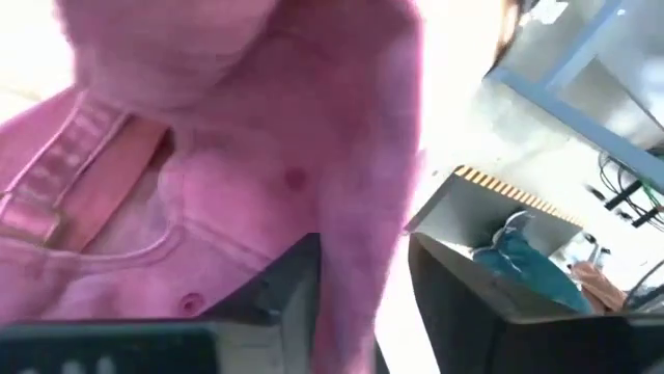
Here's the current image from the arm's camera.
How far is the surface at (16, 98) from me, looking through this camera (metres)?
around 0.199 m

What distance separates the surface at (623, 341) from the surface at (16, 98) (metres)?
around 0.286 m

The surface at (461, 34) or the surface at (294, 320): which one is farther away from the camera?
the surface at (461, 34)

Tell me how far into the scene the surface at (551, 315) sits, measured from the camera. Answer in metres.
around 0.058 m

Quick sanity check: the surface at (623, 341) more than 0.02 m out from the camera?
yes

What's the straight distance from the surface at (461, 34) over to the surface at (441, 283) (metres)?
around 0.225 m

